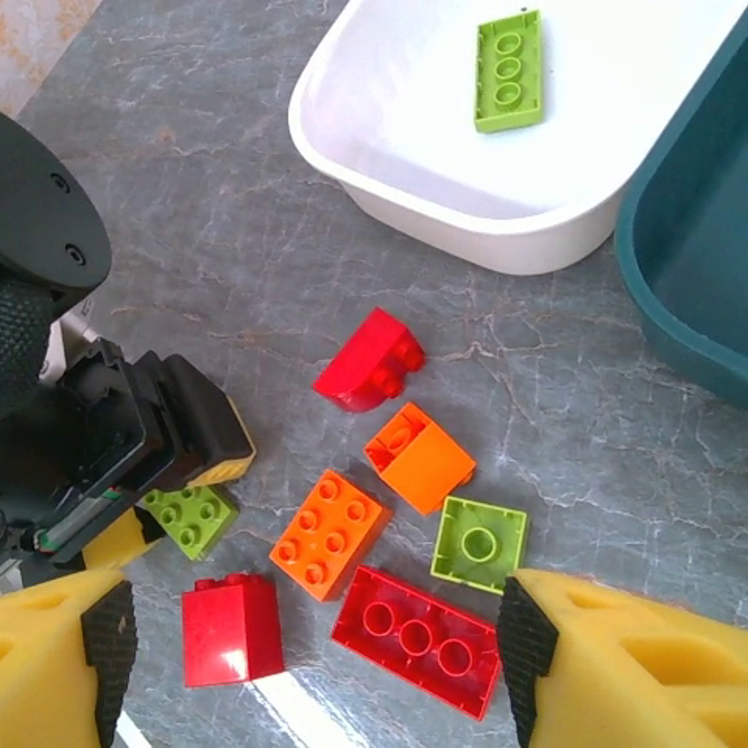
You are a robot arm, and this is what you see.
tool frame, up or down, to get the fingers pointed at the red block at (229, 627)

down

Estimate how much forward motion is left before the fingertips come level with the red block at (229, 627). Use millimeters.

112

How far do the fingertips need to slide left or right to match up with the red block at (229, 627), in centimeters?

3.5 left

